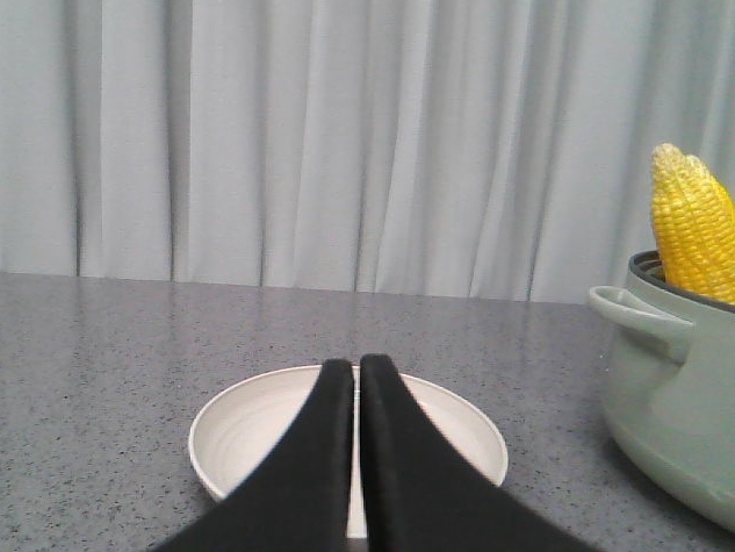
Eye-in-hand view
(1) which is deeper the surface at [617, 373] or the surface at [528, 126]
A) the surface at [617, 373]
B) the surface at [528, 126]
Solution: B
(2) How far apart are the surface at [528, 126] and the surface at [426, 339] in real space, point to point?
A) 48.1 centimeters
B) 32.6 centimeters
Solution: B
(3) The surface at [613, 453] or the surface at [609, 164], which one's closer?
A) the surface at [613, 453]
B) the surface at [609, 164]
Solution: A
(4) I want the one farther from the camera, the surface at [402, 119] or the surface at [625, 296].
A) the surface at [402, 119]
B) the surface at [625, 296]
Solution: A
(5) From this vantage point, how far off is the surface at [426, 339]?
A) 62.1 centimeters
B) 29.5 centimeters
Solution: A
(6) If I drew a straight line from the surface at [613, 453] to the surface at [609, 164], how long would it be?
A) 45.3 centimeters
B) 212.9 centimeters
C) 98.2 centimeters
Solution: A
